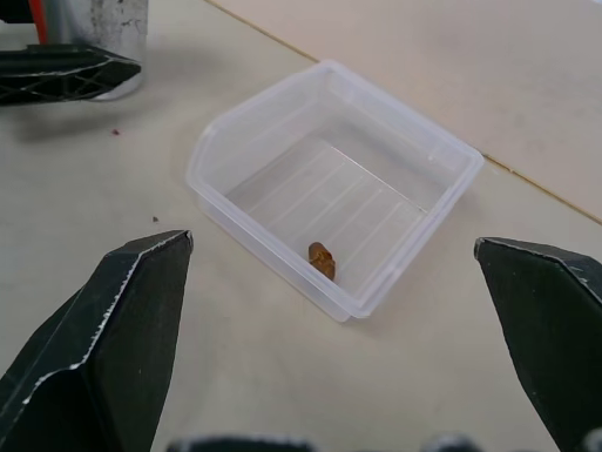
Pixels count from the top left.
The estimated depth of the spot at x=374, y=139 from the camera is 28.1cm.
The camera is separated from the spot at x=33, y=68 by 20.1cm.
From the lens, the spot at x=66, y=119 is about 23.3cm away.
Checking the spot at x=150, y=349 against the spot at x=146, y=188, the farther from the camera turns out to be the spot at x=146, y=188.
